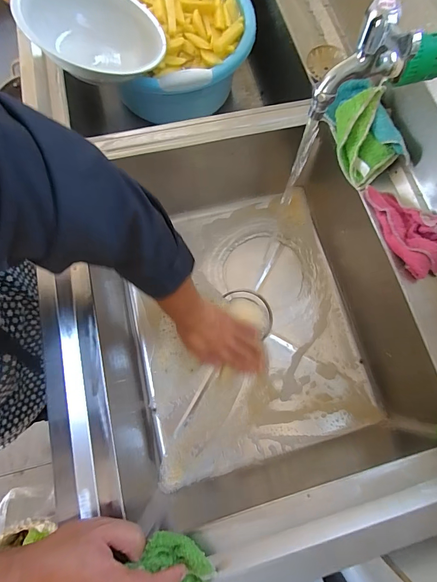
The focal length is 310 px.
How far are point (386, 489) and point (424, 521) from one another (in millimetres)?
46

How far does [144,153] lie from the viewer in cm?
48.0

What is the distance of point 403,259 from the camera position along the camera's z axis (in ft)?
1.329

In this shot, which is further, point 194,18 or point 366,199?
point 194,18

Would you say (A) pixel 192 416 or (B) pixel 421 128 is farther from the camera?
(A) pixel 192 416

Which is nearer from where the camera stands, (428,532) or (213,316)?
(428,532)

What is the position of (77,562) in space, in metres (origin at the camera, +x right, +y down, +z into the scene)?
(-0.124, 0.243, 0.287)

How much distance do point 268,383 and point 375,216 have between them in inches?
12.85

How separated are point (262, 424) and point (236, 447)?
0.057m

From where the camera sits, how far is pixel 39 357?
59.5cm

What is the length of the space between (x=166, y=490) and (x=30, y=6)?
2.487ft

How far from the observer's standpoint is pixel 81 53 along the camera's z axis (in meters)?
0.549

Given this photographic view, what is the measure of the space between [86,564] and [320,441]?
36.9cm

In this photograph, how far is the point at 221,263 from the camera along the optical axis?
62.4 centimetres

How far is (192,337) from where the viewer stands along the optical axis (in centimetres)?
52.3

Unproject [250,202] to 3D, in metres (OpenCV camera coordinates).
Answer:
(0.071, -0.184, 0.650)

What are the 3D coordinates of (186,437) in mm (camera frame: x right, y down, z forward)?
(-50, 248, 530)

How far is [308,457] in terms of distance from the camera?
0.496 metres

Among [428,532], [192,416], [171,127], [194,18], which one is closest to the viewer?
[428,532]

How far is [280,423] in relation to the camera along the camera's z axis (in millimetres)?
535

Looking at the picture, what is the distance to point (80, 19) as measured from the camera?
0.525 metres

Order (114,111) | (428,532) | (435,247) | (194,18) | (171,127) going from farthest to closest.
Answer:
(114,111) → (194,18) → (171,127) → (435,247) → (428,532)

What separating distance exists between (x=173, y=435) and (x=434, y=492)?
36.9 centimetres
